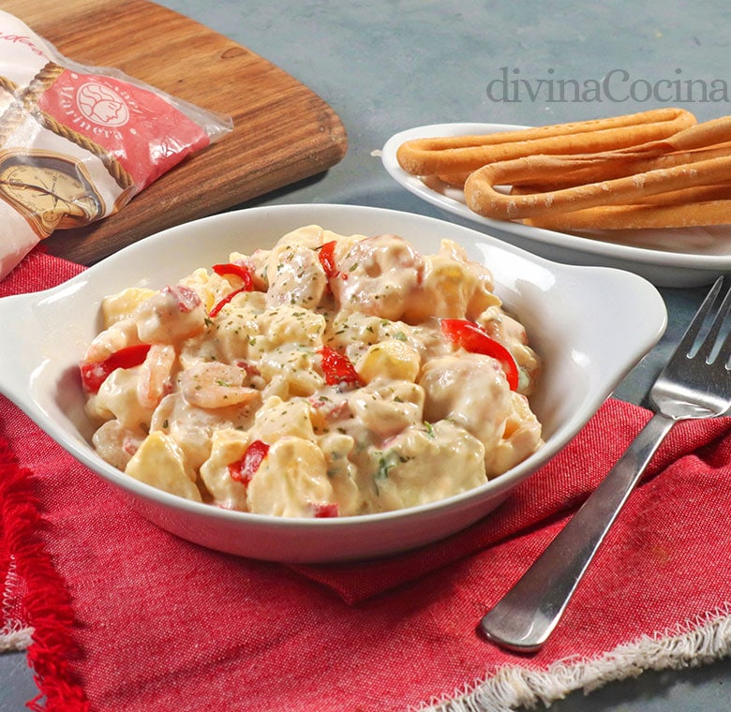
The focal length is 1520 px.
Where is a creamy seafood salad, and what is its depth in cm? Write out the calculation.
Location: (316, 379)
Opposite edges: (83, 387), (537, 372)
Size in the image = sqrt((537 - 83)**2 + (387 - 372)**2) = 454 px
Real size ~ 13.0 cm
Depth = focal length * real size / size in the image = 1520 * 13.0 / 454 = 43.5 cm
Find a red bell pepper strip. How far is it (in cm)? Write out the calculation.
Location: (481, 346)
Opposite edges: (442, 318), (518, 374)
Size in the image = sqrt((518 - 442)**2 + (374 - 318)**2) = 94 px
Real size ~ 2.8 cm
Depth = focal length * real size / size in the image = 1520 * 2.8 / 94 = 45.3 cm
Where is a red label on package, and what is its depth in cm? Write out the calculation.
Location: (125, 122)
Opposite edges: (50, 86), (192, 152)
Size in the image = sqrt((192 - 50)**2 + (152 - 86)**2) = 157 px
Real size ~ 6.4 cm
Depth = focal length * real size / size in the image = 1520 * 6.4 / 157 = 62.0 cm
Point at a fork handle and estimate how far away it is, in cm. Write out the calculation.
Location: (570, 553)
Opposite edges: (502, 645), (667, 418)
Size in the image = sqrt((667 - 502)**2 + (645 - 418)**2) = 281 px
Real size ~ 7.7 cm
Depth = focal length * real size / size in the image = 1520 * 7.7 / 281 = 41.7 cm
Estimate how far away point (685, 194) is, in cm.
56.5
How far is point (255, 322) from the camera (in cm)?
45.7
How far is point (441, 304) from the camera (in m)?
0.458
